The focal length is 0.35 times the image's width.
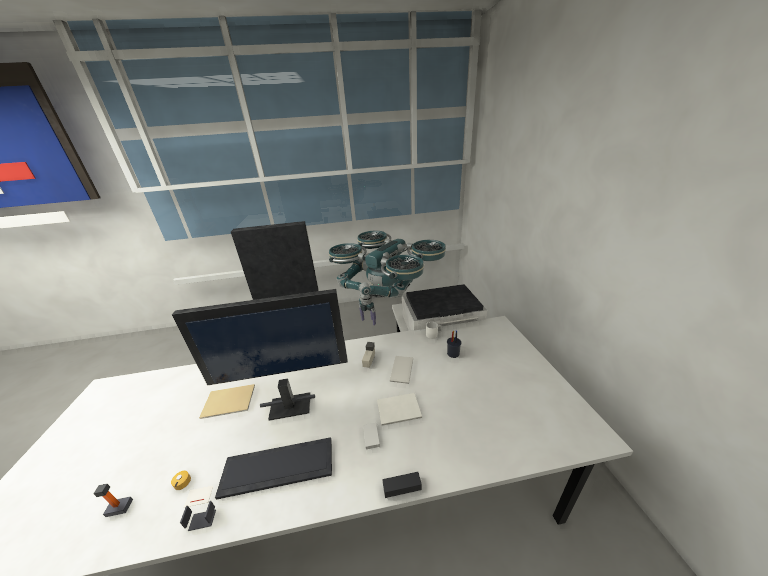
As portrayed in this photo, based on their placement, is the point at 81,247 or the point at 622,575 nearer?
the point at 622,575

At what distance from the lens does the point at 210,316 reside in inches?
51.56

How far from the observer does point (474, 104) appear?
3.113 m

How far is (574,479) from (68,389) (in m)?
4.451

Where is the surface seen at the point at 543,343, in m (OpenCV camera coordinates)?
(1.372, 0.477, 2.507)

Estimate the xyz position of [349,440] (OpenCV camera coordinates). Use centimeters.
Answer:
(-17.3, 76.6, 146.3)

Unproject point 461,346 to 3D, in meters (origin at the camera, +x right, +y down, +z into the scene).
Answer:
(0.537, 0.405, 2.020)

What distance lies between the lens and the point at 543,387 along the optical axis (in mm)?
1674

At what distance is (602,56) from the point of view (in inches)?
64.63

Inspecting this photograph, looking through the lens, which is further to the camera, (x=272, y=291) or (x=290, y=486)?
(x=272, y=291)

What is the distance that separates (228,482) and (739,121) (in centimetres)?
257.4

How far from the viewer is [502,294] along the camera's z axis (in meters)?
3.072

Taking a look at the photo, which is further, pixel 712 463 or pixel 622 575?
pixel 622 575

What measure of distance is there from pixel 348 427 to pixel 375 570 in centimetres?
84.8

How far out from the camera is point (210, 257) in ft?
11.513

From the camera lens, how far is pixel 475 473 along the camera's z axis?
1290 millimetres

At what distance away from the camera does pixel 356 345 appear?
6.883ft

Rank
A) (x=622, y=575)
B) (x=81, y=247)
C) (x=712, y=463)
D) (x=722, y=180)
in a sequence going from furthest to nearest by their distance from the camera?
(x=81, y=247), (x=622, y=575), (x=712, y=463), (x=722, y=180)

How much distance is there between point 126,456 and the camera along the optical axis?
1462mm

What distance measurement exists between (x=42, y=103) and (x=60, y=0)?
0.907 metres

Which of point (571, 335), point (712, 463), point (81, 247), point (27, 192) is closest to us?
point (712, 463)

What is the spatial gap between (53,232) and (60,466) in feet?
9.672

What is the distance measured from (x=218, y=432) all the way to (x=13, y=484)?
89.9 centimetres
